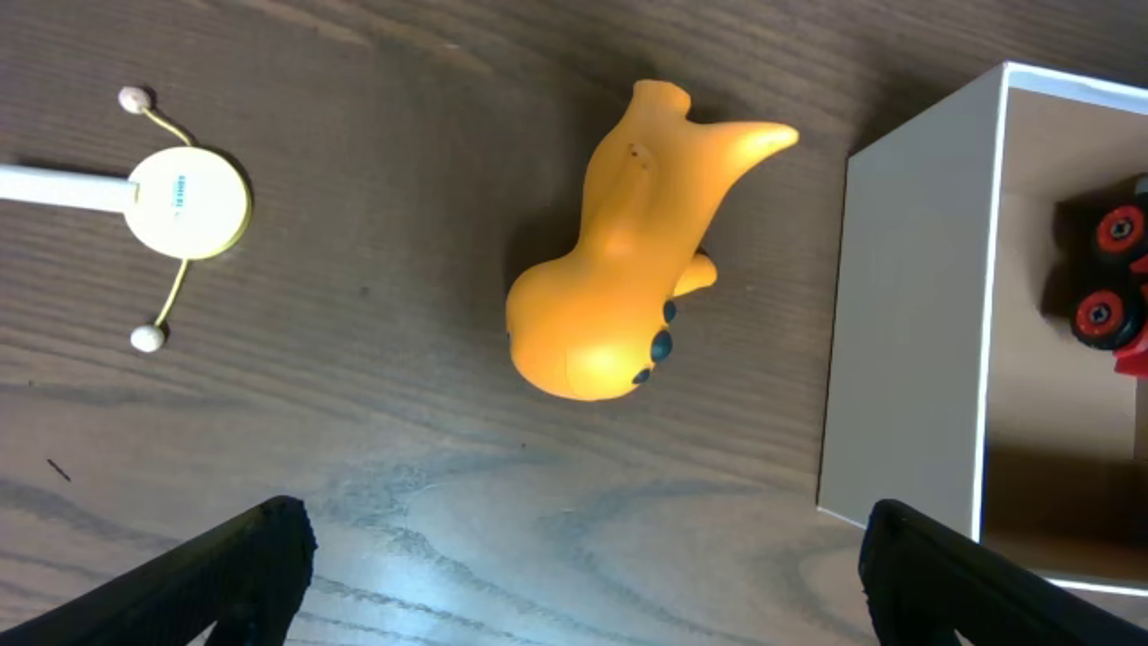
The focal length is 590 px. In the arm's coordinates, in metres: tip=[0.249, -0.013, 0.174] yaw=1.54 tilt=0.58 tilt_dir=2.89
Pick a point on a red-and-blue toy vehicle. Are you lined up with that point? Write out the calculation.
Red-and-blue toy vehicle: at (1109, 329)
Going straight down, the gripper lands at: (520, 437)
Error right in the picture ~ 0.287 m
Error up in the picture ~ 0.053 m
Picture right, in the arm's axes = (cos(yaw), sin(yaw)) = (cos(1.54), sin(1.54)) = (0.031, 1.000)
Picture up, in the arm's axes = (-sin(yaw), cos(yaw)) = (-1.000, 0.031)
Move = error right * picture right + error up * picture up = 0.287 * (0.031, 1.000) + 0.053 * (-1.000, 0.031) = (-0.044, 0.289) m
Target = tip + move = (0.249, -0.013) + (-0.044, 0.289) = (0.205, 0.276) m
Distance to move = sqrt((-0.044)**2 + 0.289**2) = 0.292 m
Lined up (within 0.02 m)? 0.292 >= 0.02, so no
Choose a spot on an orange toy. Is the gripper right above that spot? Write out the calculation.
Orange toy: at (592, 311)
Going straight down, the gripper lands at: (520, 437)
Error right in the picture ~ 0.023 m
Error up in the picture ~ 0.053 m
Picture right, in the arm's axes = (cos(yaw), sin(yaw)) = (cos(1.54), sin(1.54)) = (0.031, 1.000)
Picture up, in the arm's axes = (-sin(yaw), cos(yaw)) = (-1.000, 0.031)
Move = error right * picture right + error up * picture up = 0.023 * (0.031, 1.000) + 0.053 * (-1.000, 0.031) = (-0.052, 0.025) m
Target = tip + move = (0.249, -0.013) + (-0.052, 0.025) = (0.197, 0.012) m
Distance to move = sqrt((-0.052)**2 + 0.025**2) = 0.058 m
Lined up (within 0.02 m)? 0.058 >= 0.02, so no
